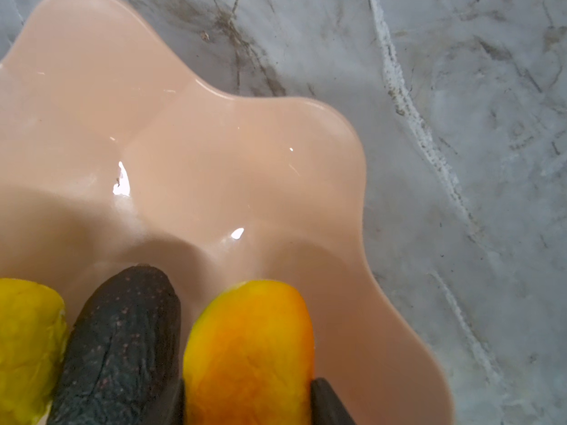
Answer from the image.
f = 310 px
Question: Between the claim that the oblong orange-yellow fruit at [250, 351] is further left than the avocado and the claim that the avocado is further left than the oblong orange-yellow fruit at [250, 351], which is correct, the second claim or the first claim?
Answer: The second claim.

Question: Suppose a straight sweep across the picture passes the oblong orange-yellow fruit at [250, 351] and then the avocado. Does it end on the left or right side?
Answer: Left.

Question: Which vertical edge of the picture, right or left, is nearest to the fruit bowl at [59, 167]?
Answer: Left.

